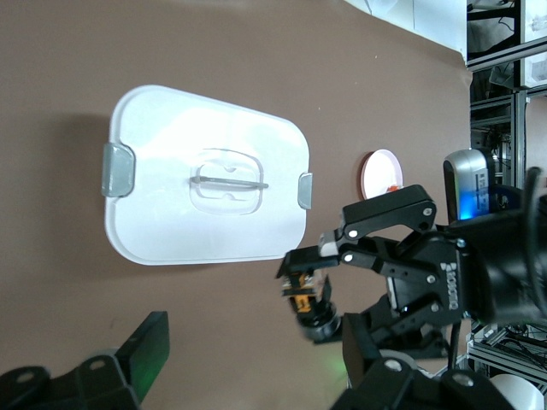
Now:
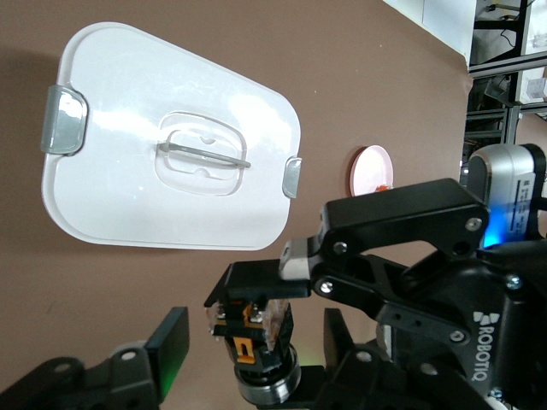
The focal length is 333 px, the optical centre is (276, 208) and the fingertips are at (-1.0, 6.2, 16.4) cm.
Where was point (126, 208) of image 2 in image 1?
[170, 234]
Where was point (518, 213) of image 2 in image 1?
[480, 197]
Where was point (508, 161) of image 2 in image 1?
[466, 162]
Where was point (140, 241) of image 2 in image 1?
[184, 259]
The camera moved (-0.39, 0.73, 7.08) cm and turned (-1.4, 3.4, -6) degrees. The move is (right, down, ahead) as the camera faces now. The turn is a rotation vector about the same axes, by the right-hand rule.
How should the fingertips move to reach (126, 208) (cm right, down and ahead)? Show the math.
Match in image 1: (170, 234)
Lens distortion: small, but there's too little parallax to triangulate reliably
Depth by eye ≈ 36.4 cm
Right of the camera ≈ -16.6 cm
Down from the camera ≈ 0.0 cm
From the fingertips = (right, down, depth) − fingertips = (-16.6, 0.0, 36.4) − (-1.0, 6.2, 16.4) = (-15.6, -6.2, 20.0) cm
Would closing now pinch that exact spot? no
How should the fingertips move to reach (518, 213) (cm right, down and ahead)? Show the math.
Match in image 1: (480, 197)
Lens distortion: small
Corrected for the turn = (480, 197) rotated by (1.4, -3.4, 6) degrees = (454, 209)
Disparity in x = 454 − 518 = -64 px
Pixels from centre = 454 − 276 = 178 px
Depth = (focal length × move right − pixels from centre × move ahead) ÷ disparity = (333 × (-0.39) − 178 × 7.08) ÷ (-64) = (-129.87 − 1260.24) ÷ (-64) = -1390.11 ÷ (-64) = 21.7 cm
Right of the camera ≈ 16.0 cm
Down from the camera ≈ 0.3 cm
From the fingertips = (right, down, depth) − fingertips = (16.0, 0.3, 21.7) − (-1.0, 6.2, 16.4) = (17.0, -5.9, 5.3) cm
Would closing now pinch that exact spot? no
